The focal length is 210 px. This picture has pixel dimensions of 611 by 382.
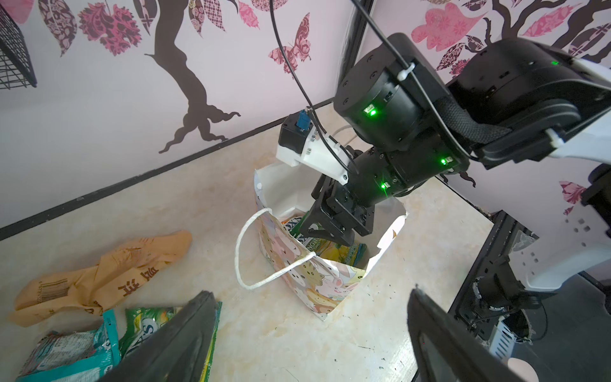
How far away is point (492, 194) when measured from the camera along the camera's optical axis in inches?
27.68

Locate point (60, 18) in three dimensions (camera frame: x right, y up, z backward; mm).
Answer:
(-405, 247, -347)

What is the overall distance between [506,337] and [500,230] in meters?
0.30

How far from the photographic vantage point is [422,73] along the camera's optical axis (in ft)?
0.49

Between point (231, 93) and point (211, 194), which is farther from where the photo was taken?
point (231, 93)

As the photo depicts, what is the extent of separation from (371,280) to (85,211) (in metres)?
0.68

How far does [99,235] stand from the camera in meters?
0.47

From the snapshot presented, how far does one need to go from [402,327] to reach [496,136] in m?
0.45

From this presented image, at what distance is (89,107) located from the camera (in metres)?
0.44

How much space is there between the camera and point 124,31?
406mm

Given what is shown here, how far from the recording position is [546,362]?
451 mm

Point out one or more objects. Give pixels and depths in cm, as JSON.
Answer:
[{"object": "tan-orange packet", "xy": [109, 274], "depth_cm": 37.2}, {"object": "teal packet", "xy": [66, 347], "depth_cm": 33.2}]

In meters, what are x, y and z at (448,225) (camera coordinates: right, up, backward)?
(0.416, -0.121, -0.634)

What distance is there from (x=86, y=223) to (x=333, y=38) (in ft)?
2.90

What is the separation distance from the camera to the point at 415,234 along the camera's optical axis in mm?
596

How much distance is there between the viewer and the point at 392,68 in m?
0.15

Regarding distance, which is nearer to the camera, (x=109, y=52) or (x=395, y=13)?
(x=109, y=52)

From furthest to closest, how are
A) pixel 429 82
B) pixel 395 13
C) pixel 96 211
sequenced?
pixel 395 13 → pixel 96 211 → pixel 429 82
